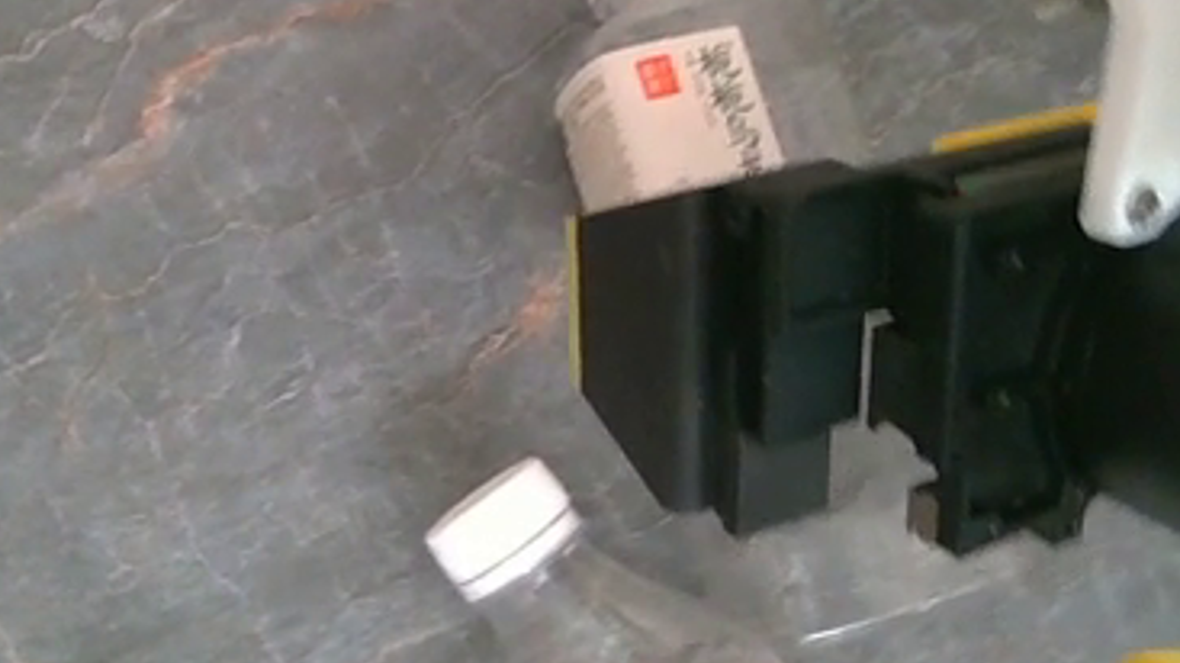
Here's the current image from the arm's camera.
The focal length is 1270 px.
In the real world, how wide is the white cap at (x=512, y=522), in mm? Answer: Roughly 20 mm
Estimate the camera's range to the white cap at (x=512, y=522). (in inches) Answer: Roughly 10.7 in
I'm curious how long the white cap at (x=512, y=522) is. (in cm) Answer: Roughly 3.1 cm
